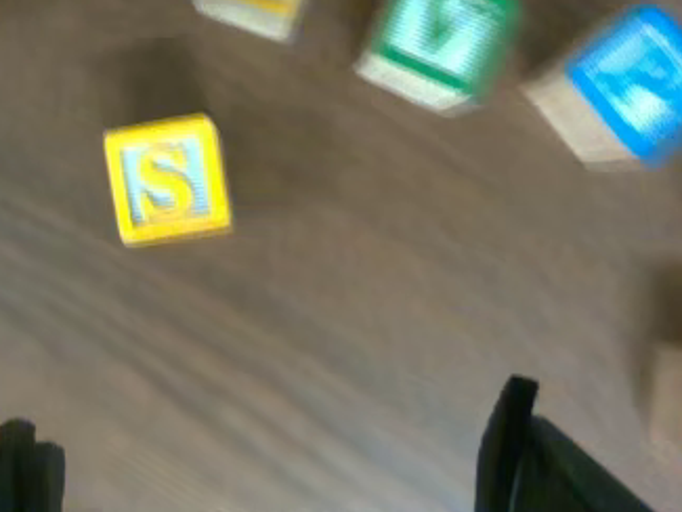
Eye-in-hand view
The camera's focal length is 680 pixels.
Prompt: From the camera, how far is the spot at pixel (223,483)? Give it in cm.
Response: 22 centimetres.

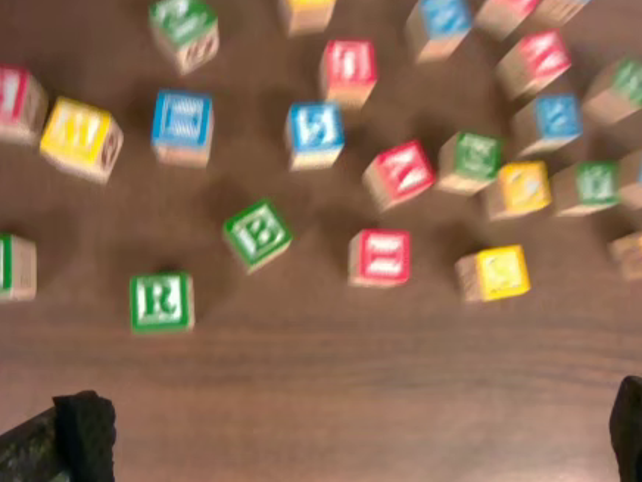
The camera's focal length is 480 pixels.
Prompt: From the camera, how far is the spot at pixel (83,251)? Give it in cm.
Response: 30 centimetres.

